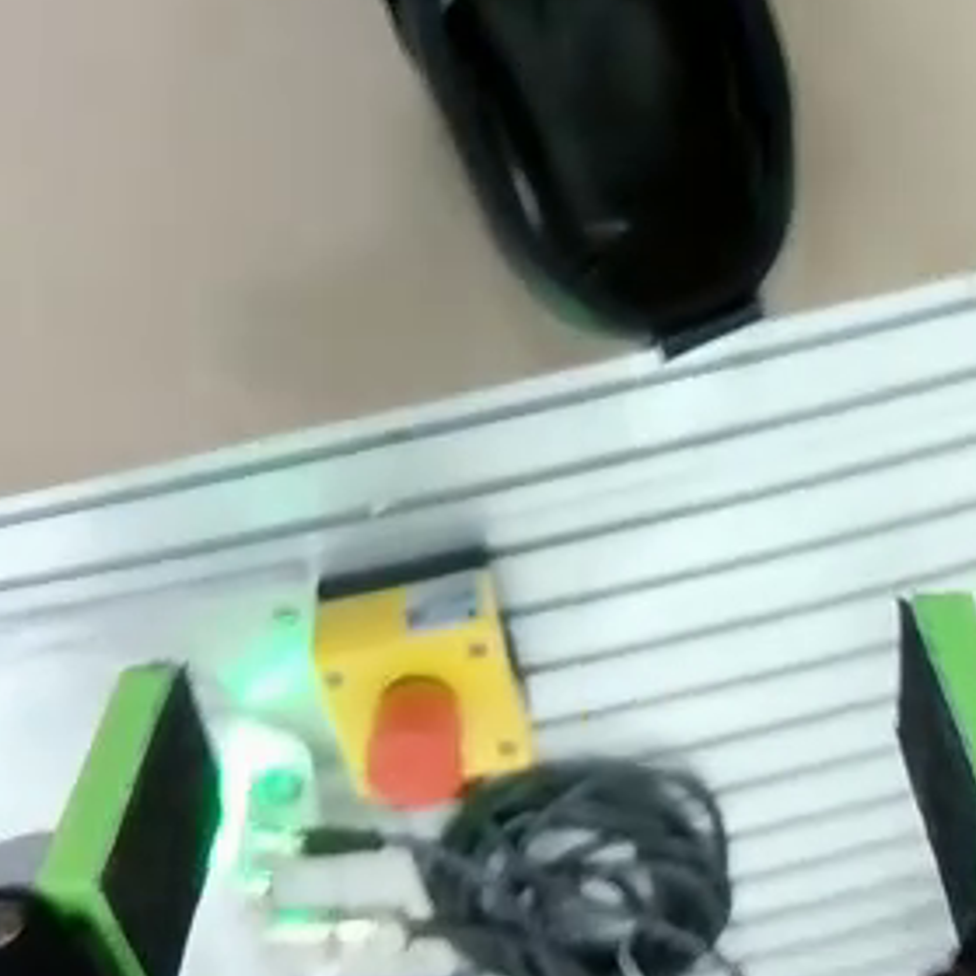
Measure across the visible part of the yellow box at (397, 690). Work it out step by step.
Actual span ≈ 7.6 cm
Endpoints: (327, 707), (514, 663)
Apparent span = √((514 − 327)² + (707 − 663)²) = 192 px
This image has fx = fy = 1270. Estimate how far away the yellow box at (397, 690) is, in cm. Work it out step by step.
Distance from the camera = focal length × actual span / apparent span = 1270 × 7.6 / 192 = 50.3 cm
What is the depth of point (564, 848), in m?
0.55
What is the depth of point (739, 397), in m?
0.50
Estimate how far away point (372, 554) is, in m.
0.52
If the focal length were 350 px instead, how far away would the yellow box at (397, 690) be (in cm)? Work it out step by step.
Distance from the camera = focal length × actual span / apparent span = 350 × 7.6 / 192 = 13.9 cm
